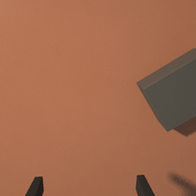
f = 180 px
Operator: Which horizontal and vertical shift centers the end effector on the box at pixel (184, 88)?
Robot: 10.5 cm to the right; 4.6 cm up
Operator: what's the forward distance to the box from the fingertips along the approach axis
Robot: 8.5 cm
